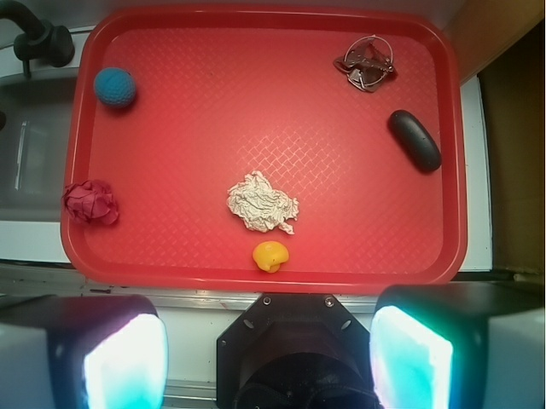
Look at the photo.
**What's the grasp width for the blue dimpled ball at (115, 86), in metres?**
0.041m wide.

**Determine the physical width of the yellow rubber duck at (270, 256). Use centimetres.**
Around 3.1cm across.

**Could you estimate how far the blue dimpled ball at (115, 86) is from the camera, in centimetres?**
The blue dimpled ball at (115, 86) sits about 27.7cm away.

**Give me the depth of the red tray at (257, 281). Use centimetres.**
27.5cm, roughly.

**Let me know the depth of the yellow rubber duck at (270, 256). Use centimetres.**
It's roughly 26.1cm from the lens.

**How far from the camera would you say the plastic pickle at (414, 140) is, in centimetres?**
Its depth is about 27.3cm.

